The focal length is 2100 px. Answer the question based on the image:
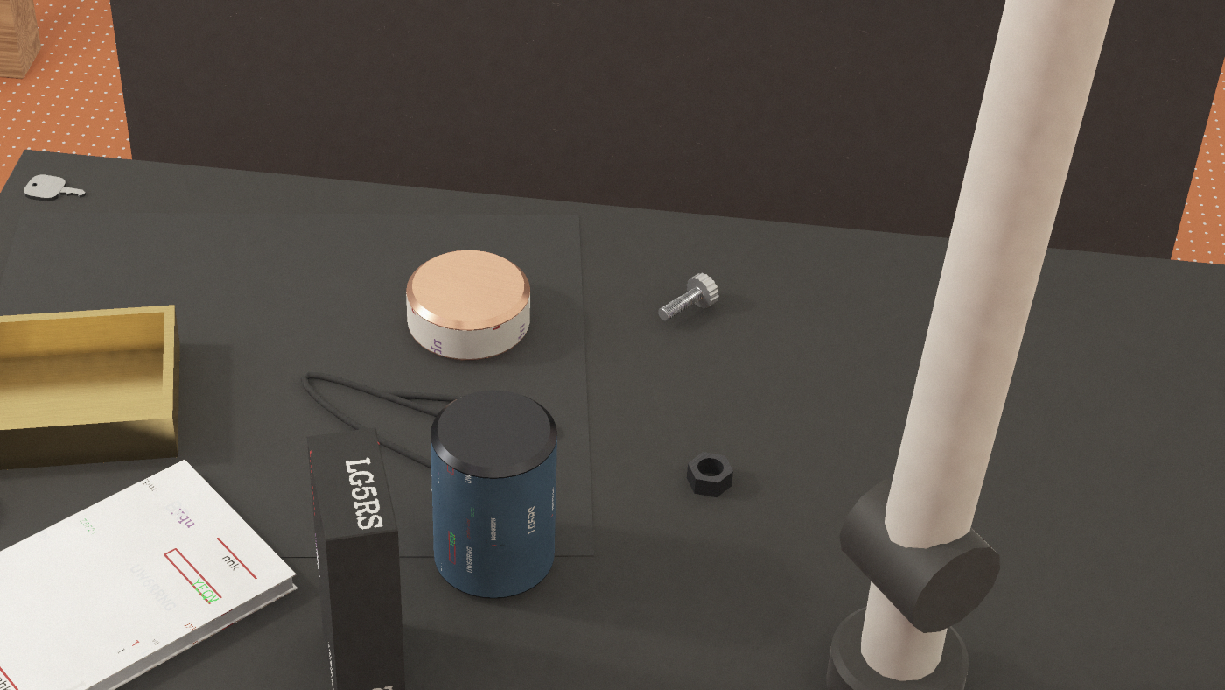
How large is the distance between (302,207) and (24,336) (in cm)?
24.4

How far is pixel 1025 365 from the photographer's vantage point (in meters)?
1.450

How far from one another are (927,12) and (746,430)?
1.628 ft

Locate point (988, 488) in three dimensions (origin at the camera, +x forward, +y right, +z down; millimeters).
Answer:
(1357, 243, 93)

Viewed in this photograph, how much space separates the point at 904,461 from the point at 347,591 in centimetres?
30.2

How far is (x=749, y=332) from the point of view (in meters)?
1.466

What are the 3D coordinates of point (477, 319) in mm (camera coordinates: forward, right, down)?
(1411, -91, -17)

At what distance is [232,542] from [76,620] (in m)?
0.105

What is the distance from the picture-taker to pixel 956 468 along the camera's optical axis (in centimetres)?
108.2

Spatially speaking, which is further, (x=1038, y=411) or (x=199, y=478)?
(x=1038, y=411)

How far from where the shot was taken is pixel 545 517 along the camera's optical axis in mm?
1242

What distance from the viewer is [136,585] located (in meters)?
1.249

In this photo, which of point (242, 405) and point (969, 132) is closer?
point (242, 405)

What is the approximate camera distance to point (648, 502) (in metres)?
1.336

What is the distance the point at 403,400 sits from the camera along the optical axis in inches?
54.81

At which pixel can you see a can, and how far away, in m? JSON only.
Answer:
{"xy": [468, 305], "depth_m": 1.422}

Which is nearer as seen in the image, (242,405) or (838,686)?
(838,686)

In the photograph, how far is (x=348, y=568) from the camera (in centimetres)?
110.1
